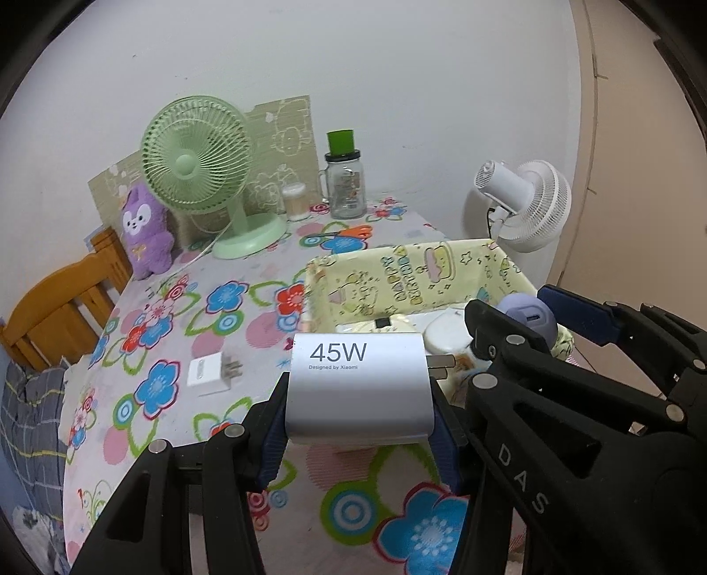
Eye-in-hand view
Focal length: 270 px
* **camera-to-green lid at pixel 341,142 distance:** 45.1 cm
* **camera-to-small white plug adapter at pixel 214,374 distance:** 25.8 cm
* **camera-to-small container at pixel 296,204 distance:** 55.9 cm
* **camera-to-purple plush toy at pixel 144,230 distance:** 44.1 cm
